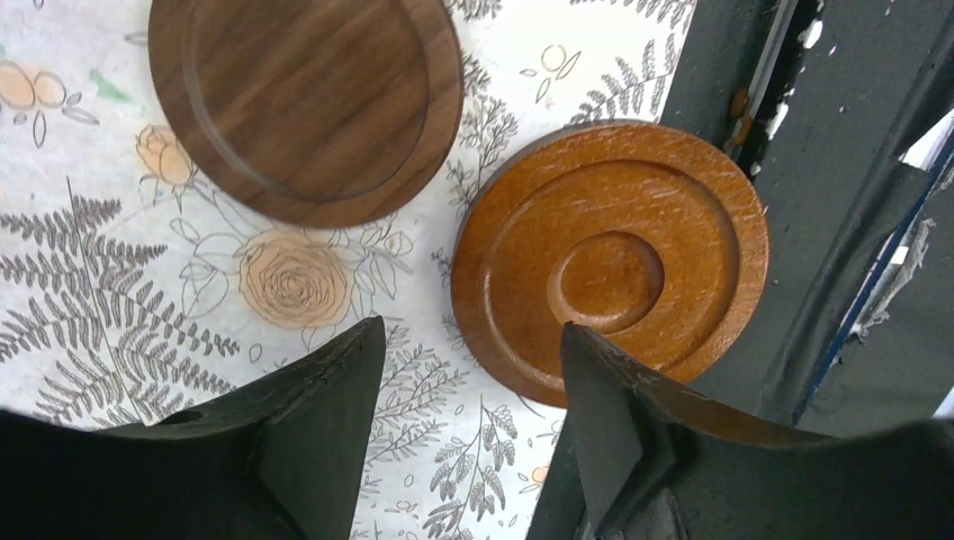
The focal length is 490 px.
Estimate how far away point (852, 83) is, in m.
0.151
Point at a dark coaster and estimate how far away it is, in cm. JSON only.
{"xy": [304, 107], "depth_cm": 14.4}
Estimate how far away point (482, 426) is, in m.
0.207
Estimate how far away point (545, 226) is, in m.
0.159
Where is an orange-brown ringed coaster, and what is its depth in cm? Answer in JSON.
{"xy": [613, 259], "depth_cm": 16.8}
